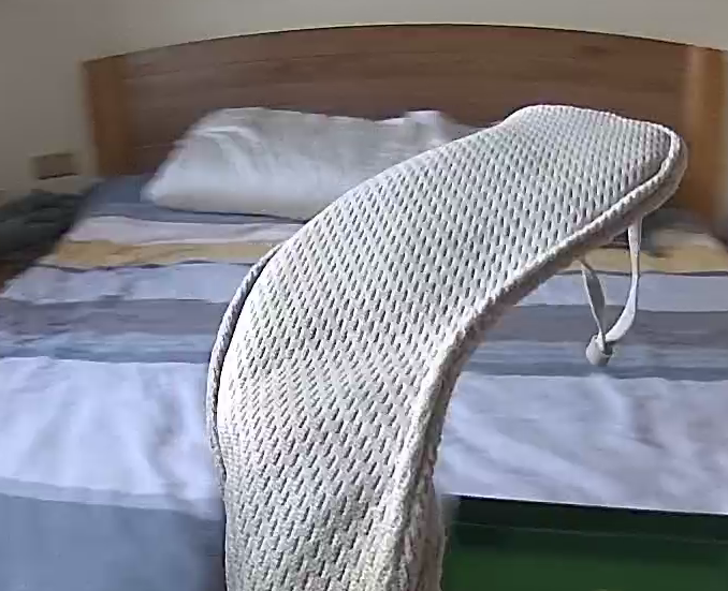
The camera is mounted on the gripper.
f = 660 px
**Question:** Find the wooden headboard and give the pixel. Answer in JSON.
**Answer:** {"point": [402, 67]}

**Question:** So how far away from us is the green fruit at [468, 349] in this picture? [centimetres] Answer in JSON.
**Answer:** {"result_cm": null}

